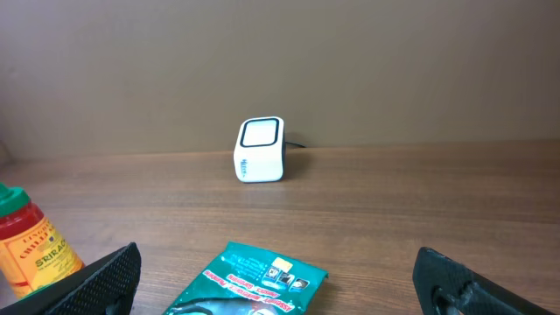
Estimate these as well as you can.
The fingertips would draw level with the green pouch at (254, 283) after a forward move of 14.5 centimeters.
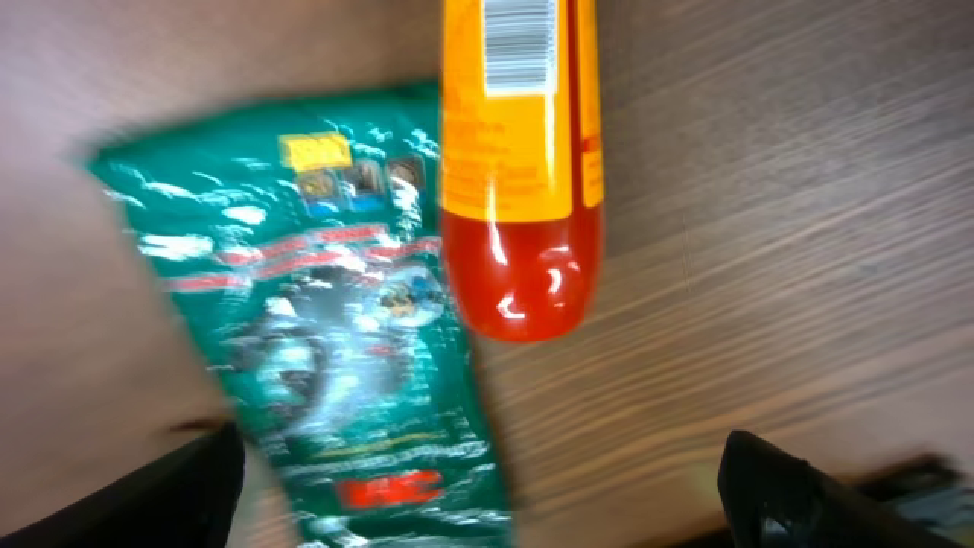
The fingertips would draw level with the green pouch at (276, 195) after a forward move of 11.7 centimeters.
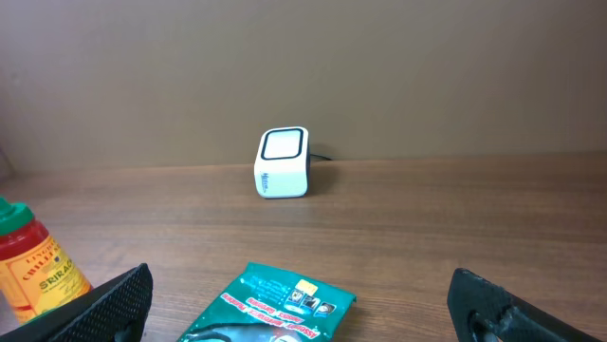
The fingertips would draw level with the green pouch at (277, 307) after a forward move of 14.3 centimeters.
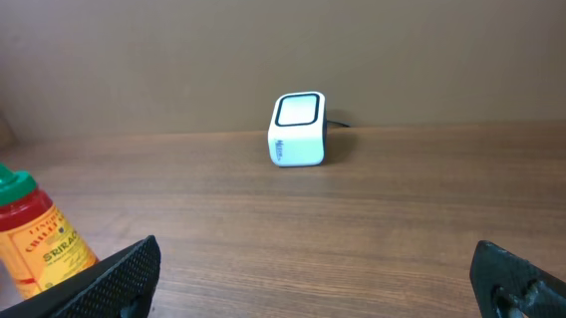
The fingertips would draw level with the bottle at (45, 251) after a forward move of 13.1 centimeters.
